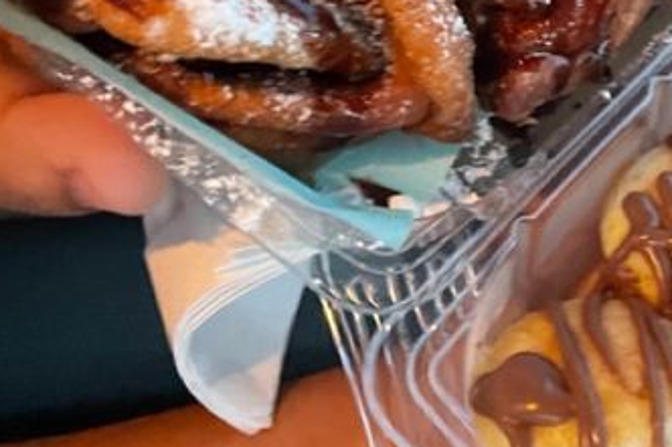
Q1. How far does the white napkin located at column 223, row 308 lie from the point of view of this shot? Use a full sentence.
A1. Along the camera's viewing axis, the white napkin located at column 223, row 308 is 15.6 in out.

